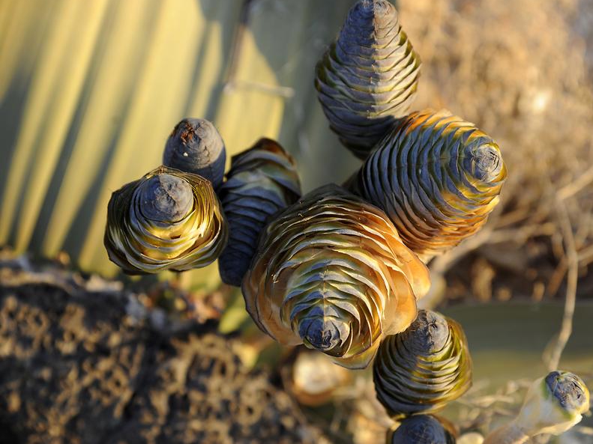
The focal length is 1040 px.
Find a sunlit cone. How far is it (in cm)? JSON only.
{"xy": [333, 278], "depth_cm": 25.9}
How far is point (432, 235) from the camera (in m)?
0.295
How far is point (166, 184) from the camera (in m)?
0.260
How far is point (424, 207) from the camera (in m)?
0.284
